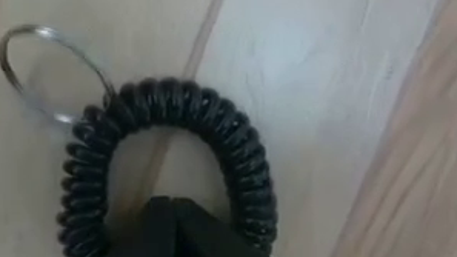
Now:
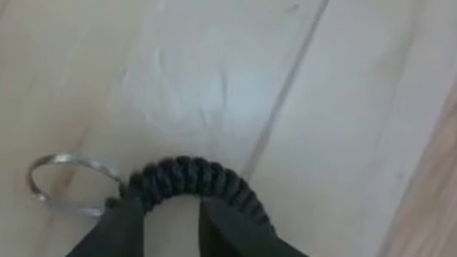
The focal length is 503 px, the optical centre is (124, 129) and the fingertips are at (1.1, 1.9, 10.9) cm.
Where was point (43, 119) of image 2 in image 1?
out of view
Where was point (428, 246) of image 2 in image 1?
[437, 158]
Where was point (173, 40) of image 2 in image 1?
out of view
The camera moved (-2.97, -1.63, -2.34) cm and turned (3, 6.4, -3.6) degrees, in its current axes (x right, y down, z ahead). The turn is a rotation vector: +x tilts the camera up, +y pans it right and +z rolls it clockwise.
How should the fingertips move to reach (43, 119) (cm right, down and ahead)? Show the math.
Match in image 1: out of view, so can't triangulate
Depth by eye ≈ 12.2 cm
Right of the camera = (x - centre x) * depth / focal length = (43 - 124) * 12.2 / 503 = -2.0 cm
Down from the camera = (y - centre y) * depth / focal length = (119 - 129) * 12.2 / 503 = -0.2 cm
From the fingertips = (right, down, depth) - fingertips = (-2.0, -0.2, 12.2) - (1.1, 1.9, 10.9) = (-3.1, -2.1, 1.3) cm
Would the fingertips close on that exact spot? no
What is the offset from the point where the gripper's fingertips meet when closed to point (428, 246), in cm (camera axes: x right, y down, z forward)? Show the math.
Match in image 1: (437, 158)
Lens distortion: small
With the camera's turn undone = (437, 158) rotated by (-3, -6.4, 3.6) degrees = (362, 199)
Parallax in x = 362 - 428 = -66 px
Pixels from centre = 362 - 124 = 238 px
Depth = (focal length * move right - pixels from centre * move ahead) / parallax = (503 * (-2.97) - 238 * (-2.34)) / (-66) = (-1493.91 - (-556.92)) / (-66) = -936.99 / (-66) = 14.2 cm
Right of the camera = (x - centre x) * depth / focal length = (428 - 124) * 14.2 / 503 = 8.6 cm
Down from the camera = (y - centre y) * depth / focal length = (246 - 129) * 14.2 / 503 = 3.3 cm
From the fingertips = (right, down, depth) - fingertips = (8.6, 3.3, 14.2) - (1.1, 1.9, 10.9) = (7.5, 1.4, 3.3) cm
Would the fingertips close on that exact spot? no
